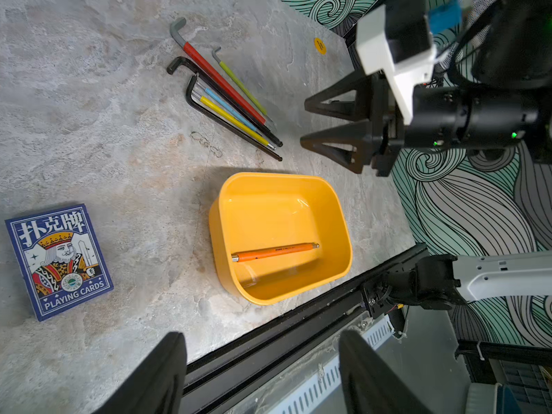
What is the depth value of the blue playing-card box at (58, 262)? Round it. 20 cm.
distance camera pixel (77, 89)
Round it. 27 cm.
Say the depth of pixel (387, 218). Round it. 67 cm.
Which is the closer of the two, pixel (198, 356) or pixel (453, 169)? Pixel (198, 356).
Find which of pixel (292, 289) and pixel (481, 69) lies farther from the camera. Pixel (292, 289).
